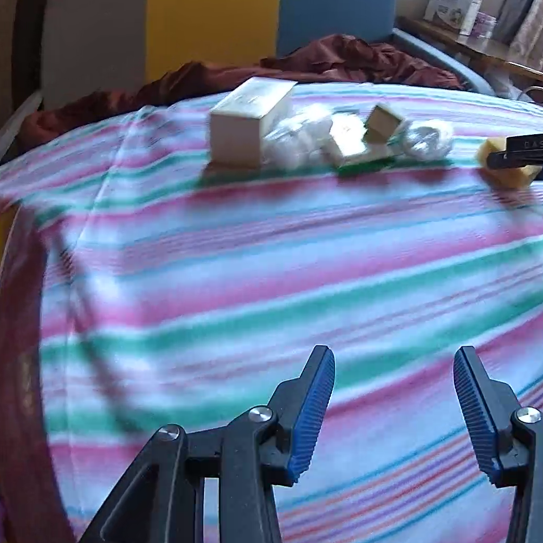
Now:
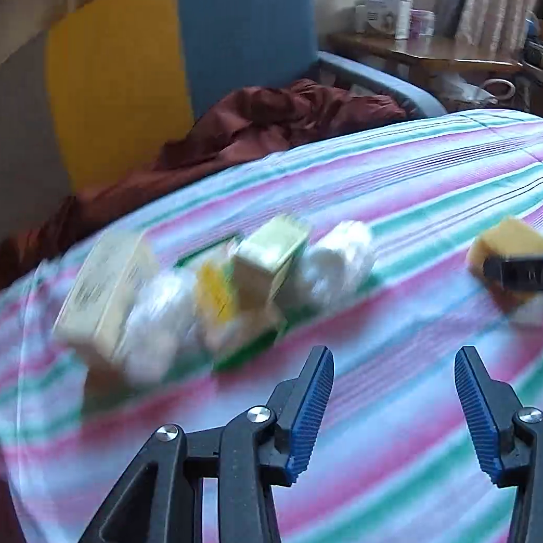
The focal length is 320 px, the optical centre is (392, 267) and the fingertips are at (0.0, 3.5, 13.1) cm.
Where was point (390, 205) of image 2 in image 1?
[457, 131]
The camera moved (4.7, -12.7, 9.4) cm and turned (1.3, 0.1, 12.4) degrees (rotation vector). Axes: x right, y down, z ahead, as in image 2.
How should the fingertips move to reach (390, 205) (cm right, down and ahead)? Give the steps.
Same point in image 1: (457, 131)
Lens distortion: too large to triangulate
Estimated depth ≈ 30.1 cm
Right of the camera = (x − centre x) × depth ÷ focal length = (390 − 392) × 30.1 ÷ 320 = -0.2 cm
Down from the camera = (y − centre y) × depth ÷ focal length = (205 − 267) × 30.1 ÷ 320 = -5.8 cm
From the fingertips = (right, down, depth) − fingertips = (-0.2, -5.8, 30.1) − (0.0, 3.5, 13.1) = (-0.2, -9.3, 17.0) cm
Between the fingers? no
